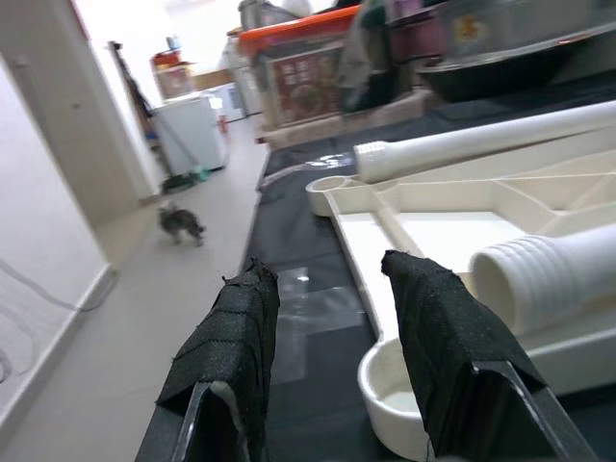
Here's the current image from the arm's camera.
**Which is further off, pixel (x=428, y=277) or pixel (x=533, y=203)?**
Of the two, pixel (x=428, y=277) and pixel (x=533, y=203), the farther is pixel (x=533, y=203).

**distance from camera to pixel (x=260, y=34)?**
From the viewpoint of this photo, pixel (x=260, y=34) is 1123 millimetres away.

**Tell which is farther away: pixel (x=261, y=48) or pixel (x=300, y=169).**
Seen from the camera, of pixel (x=261, y=48) and pixel (x=300, y=169) the further one is pixel (x=261, y=48).

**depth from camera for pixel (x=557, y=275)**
Pixel (x=557, y=275) appears at a camera distance of 189 millimetres.

